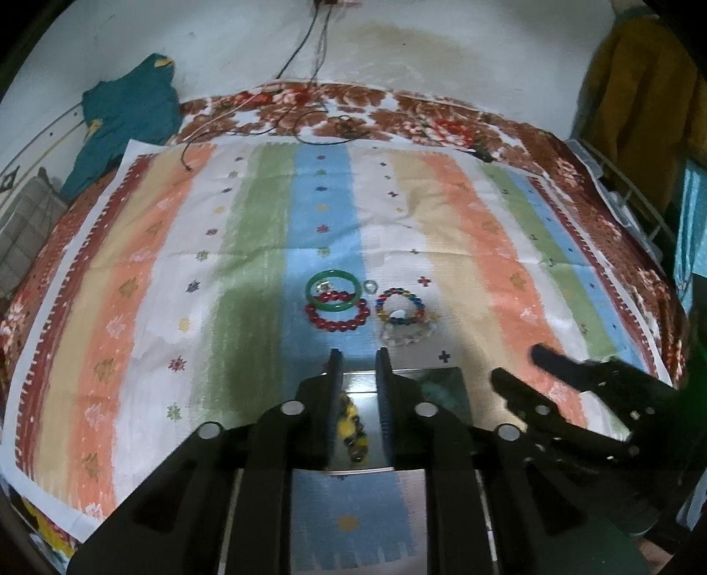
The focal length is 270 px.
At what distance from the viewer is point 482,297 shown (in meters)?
0.39

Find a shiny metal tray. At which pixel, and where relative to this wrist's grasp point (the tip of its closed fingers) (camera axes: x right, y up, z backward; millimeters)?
(446,385), offset (85, -54, -110)

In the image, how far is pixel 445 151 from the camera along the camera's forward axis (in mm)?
686

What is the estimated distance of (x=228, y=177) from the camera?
19.04 inches

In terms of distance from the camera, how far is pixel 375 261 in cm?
39.9

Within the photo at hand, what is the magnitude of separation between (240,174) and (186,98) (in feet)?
2.11

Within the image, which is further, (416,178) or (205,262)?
(416,178)

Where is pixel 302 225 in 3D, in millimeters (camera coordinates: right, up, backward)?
(-92, 108, -430)

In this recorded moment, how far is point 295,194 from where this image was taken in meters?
0.47

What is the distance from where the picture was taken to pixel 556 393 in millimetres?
304

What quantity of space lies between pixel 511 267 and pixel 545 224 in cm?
27.5

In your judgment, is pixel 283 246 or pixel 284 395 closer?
pixel 284 395

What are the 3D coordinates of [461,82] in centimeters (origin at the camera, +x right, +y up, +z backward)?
(39.4, 80.2, -75.3)

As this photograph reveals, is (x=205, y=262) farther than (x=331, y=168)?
No

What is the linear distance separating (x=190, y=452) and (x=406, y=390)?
0.241 feet

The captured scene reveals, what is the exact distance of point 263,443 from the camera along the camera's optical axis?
0.201ft

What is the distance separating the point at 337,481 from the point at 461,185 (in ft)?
2.08

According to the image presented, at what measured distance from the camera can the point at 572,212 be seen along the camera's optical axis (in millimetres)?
666
